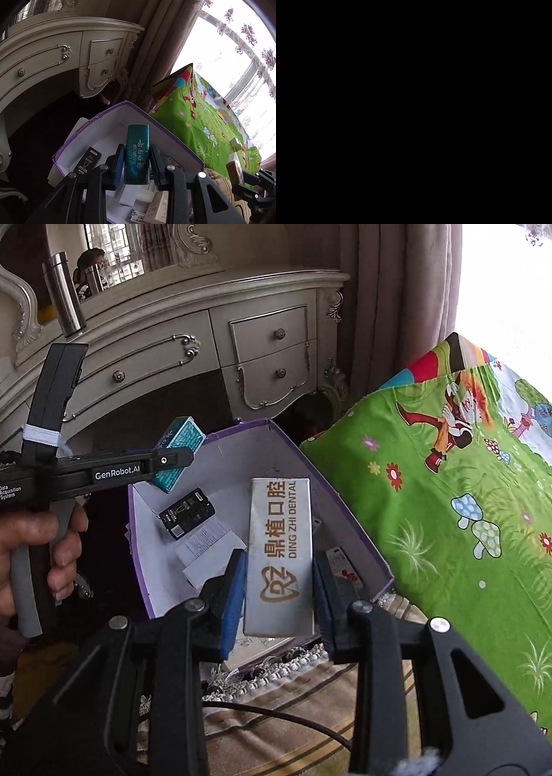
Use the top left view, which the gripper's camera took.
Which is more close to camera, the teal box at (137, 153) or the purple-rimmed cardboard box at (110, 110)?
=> the teal box
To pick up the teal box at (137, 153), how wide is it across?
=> 2.3 cm
